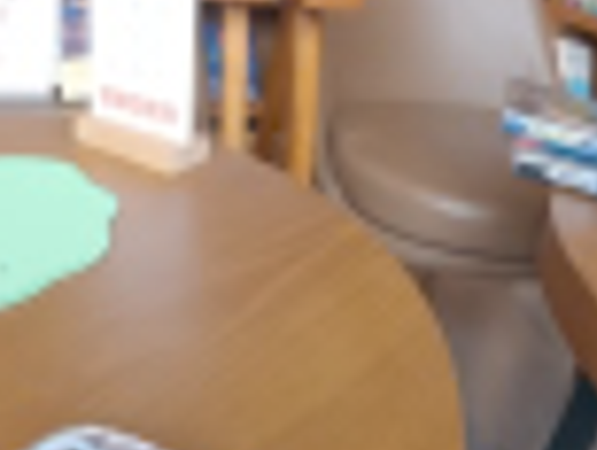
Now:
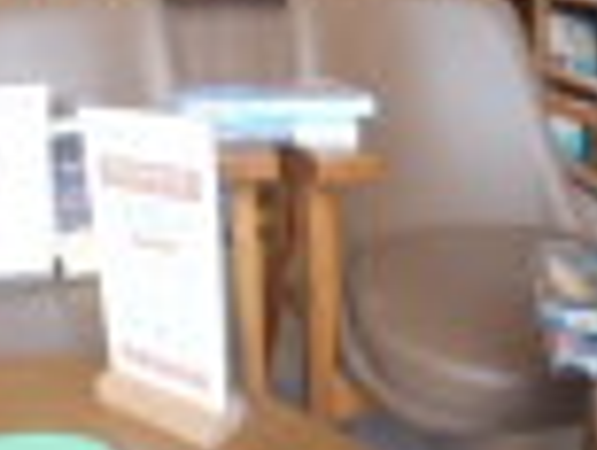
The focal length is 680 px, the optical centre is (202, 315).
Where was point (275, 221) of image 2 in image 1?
[269, 74]
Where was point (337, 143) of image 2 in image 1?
out of view
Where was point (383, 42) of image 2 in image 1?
out of view
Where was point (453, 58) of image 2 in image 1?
out of view
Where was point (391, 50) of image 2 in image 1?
out of view
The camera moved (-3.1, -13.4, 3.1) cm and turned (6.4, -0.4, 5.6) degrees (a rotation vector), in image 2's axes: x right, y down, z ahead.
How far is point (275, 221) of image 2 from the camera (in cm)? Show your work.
Match in image 1: (269, 74)
Lens distortion: too large to triangulate
Depth by eye: about 107.3 cm
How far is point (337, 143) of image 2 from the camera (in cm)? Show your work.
Match in image 1: out of view, so can't triangulate
Depth by eye: about 72.6 cm
